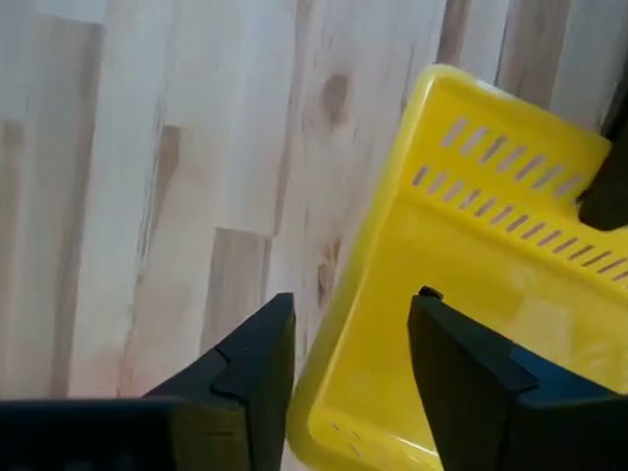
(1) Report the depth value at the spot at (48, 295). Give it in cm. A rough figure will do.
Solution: Roughly 29 cm.
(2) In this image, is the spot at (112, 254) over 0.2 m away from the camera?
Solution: Yes.
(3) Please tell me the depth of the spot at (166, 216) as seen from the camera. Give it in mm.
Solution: Maybe 290 mm.
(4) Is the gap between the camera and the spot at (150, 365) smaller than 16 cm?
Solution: No.
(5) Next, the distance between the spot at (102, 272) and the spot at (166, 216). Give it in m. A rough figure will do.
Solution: I'd say 0.06 m.
